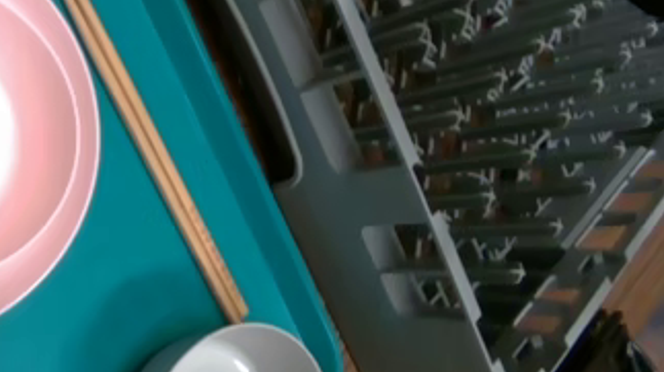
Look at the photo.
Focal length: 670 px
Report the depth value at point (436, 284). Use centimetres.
approximately 37.9 centimetres
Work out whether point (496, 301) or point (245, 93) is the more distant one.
point (496, 301)
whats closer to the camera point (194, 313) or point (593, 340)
point (194, 313)
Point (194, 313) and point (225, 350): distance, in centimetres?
approximately 2.7 centimetres
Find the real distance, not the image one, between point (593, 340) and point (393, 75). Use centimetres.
approximately 31.6 centimetres
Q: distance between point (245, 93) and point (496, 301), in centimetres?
approximately 23.0 centimetres
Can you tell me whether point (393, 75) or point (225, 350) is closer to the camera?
point (225, 350)
